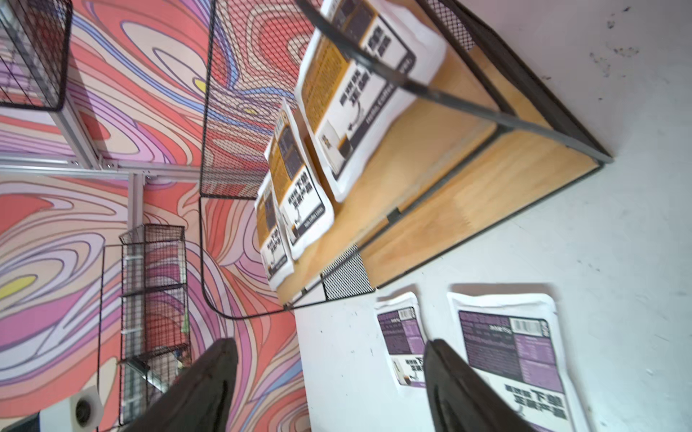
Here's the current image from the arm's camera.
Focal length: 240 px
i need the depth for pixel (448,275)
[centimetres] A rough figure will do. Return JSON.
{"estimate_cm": 29}
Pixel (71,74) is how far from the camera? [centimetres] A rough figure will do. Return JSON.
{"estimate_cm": 42}
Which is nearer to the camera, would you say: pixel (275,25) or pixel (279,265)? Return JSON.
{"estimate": "pixel (279,265)"}
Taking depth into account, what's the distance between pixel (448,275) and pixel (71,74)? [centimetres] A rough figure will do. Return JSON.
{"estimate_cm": 68}
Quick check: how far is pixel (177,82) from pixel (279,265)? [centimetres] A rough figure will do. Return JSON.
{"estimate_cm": 42}
